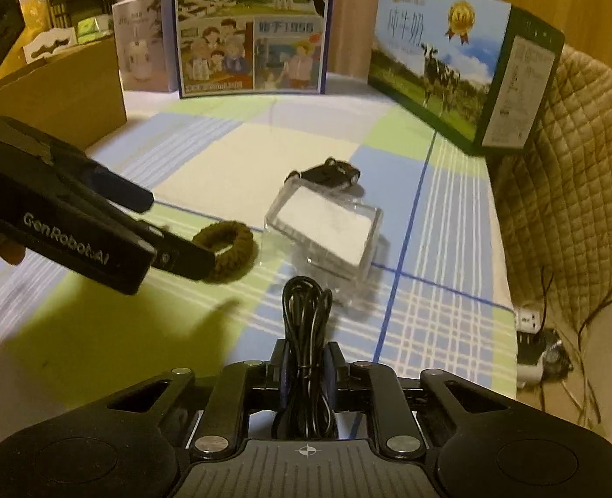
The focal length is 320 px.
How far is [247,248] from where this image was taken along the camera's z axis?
20.9cm

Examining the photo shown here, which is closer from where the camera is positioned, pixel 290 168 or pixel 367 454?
pixel 367 454

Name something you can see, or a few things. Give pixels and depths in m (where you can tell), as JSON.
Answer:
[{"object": "coiled black cable", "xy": [307, 313]}, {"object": "cardboard box", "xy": [66, 94], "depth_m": 0.273}, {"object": "hair tie", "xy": [228, 251]}]

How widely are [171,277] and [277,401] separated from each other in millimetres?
140

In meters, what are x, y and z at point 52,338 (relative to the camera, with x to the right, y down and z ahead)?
(-0.162, 0.054, 0.157)

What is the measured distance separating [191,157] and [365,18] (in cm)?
42.4

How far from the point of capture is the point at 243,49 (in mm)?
397

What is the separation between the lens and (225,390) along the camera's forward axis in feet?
0.25

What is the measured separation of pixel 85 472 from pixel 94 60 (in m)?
0.43

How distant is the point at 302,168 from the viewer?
30.1 cm

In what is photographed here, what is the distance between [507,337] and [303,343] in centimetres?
14.1

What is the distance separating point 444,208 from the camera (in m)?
0.27

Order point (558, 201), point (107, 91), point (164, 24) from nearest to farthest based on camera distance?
1. point (107, 91)
2. point (164, 24)
3. point (558, 201)

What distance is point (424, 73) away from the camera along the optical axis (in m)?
0.38

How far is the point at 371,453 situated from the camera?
0.05 meters

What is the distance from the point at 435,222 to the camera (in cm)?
25.6

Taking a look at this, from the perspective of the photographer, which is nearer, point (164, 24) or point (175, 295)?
point (175, 295)

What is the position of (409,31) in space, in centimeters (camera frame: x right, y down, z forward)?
(14.6, -31.3, 37.7)
